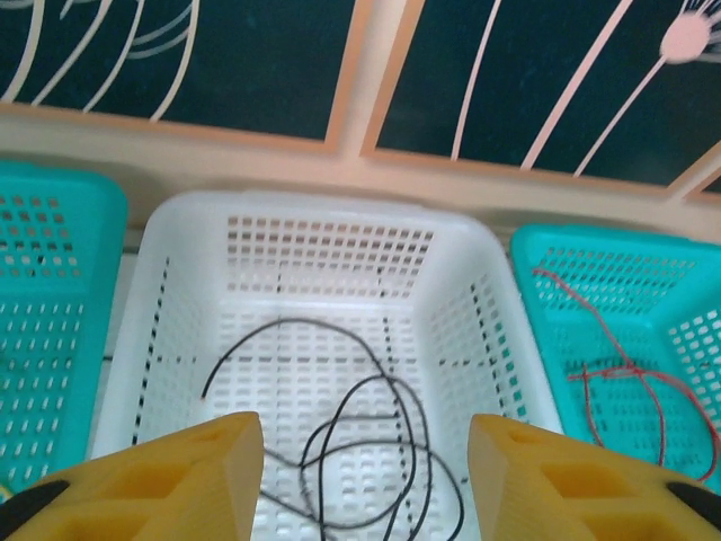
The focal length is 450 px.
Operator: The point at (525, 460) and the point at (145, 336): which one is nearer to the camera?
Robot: the point at (525, 460)
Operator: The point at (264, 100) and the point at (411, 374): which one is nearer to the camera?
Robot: the point at (264, 100)
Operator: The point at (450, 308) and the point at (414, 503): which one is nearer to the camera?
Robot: the point at (414, 503)
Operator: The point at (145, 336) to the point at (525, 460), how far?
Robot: ~246 mm
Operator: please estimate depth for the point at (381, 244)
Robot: ~367 mm
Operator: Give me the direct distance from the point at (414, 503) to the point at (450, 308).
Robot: ~156 mm
